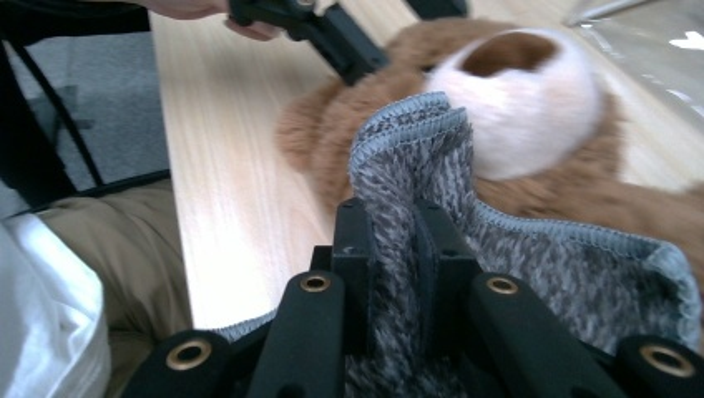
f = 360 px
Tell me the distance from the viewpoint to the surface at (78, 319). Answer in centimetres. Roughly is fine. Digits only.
25
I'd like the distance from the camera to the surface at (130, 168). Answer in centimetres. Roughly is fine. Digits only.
109
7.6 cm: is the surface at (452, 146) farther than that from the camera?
Yep.
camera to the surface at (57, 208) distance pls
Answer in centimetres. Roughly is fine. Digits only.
33
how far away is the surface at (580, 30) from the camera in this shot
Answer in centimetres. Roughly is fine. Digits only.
32
